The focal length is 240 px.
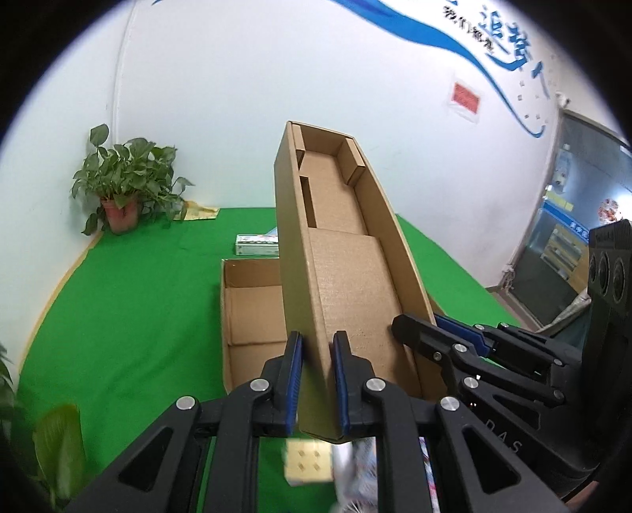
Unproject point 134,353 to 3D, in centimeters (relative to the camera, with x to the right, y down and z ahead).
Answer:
(-33.4, 15.0, 33.7)

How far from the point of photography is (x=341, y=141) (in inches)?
10.15

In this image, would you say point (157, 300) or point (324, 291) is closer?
point (324, 291)

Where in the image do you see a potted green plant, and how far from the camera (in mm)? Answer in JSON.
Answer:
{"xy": [126, 185], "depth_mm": 528}

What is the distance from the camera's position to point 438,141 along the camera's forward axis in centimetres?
100.4

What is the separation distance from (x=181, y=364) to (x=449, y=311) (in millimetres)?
638

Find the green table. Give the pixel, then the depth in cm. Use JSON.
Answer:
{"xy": [118, 315], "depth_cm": 39.4}

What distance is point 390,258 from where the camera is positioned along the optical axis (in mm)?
184

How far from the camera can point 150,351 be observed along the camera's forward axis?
0.351 metres

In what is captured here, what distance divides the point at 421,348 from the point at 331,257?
0.087 metres

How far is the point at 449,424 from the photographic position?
0.170 feet

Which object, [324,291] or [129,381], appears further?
[129,381]

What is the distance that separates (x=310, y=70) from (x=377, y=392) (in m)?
1.022

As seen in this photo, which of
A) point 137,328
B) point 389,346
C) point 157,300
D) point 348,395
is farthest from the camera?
point 157,300

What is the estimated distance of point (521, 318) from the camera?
182.6 centimetres

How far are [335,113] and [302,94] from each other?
158mm

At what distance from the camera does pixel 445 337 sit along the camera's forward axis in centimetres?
11.3

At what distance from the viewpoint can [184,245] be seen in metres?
0.659

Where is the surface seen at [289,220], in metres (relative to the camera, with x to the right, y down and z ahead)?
(-0.018, -0.034, 0.159)
